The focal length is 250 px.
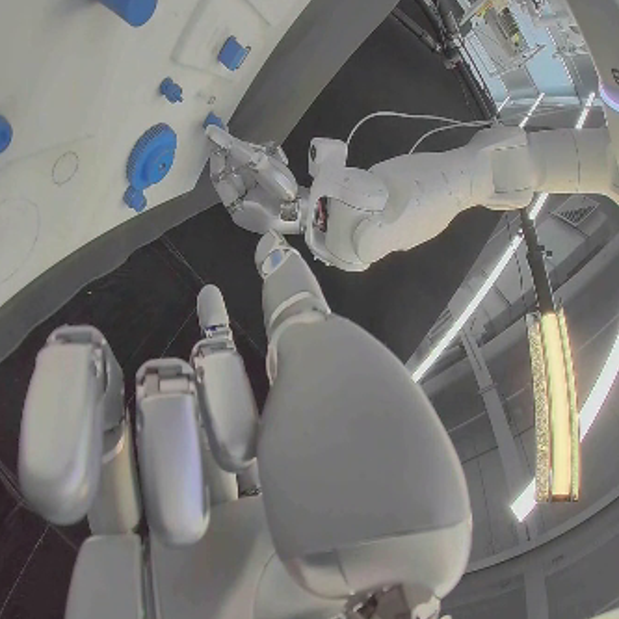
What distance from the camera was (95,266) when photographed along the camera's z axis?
0.797 ft

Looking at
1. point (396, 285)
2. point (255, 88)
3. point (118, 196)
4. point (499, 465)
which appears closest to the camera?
point (118, 196)

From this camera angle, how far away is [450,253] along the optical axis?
1292 millimetres

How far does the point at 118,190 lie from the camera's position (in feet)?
0.662

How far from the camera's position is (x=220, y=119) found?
0.276 meters

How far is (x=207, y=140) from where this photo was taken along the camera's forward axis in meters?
0.314

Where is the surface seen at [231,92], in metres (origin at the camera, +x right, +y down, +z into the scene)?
(-0.093, -0.228, 0.272)

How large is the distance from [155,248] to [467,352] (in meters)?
2.946

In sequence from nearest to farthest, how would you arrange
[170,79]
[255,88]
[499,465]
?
1. [170,79]
2. [255,88]
3. [499,465]

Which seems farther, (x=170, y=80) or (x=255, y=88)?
(x=255, y=88)

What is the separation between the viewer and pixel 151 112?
6.91 inches

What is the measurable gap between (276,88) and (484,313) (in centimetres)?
340.6

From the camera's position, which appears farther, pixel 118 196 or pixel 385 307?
pixel 385 307

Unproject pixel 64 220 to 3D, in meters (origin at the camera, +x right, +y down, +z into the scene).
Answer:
(-0.207, -0.070, 0.146)

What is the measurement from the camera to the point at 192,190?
39.7 cm

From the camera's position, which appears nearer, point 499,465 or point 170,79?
point 170,79

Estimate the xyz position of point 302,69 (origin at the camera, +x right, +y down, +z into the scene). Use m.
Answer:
(-0.004, -0.365, 0.403)

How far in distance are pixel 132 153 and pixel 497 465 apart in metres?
3.263

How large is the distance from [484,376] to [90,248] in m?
2.946

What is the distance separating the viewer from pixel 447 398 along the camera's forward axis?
2.647 metres

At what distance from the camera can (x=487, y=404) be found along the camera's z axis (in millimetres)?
2050

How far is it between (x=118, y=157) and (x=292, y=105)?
1.527 feet

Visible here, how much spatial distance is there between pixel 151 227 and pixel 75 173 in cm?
21.7
